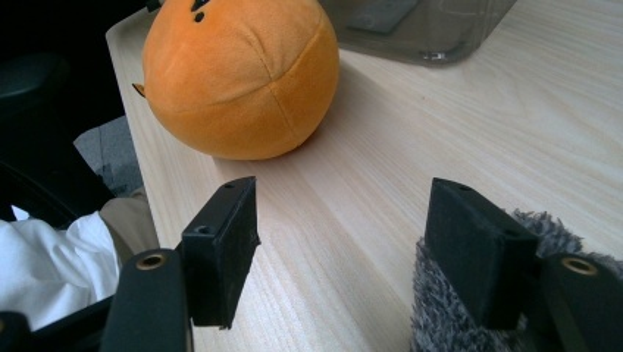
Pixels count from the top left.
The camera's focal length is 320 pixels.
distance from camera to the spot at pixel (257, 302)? 17 centimeters
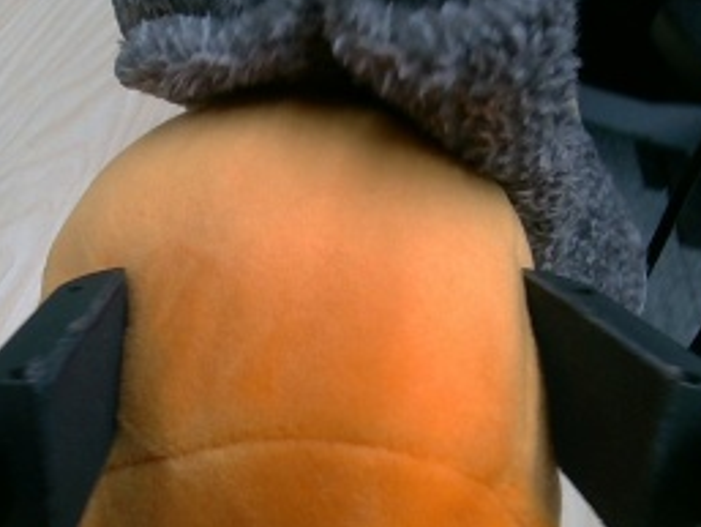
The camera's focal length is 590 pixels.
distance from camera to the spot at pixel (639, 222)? 133 centimeters
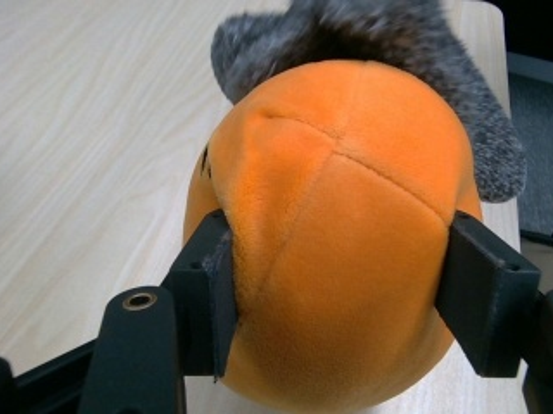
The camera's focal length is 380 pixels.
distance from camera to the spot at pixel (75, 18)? 41 centimeters
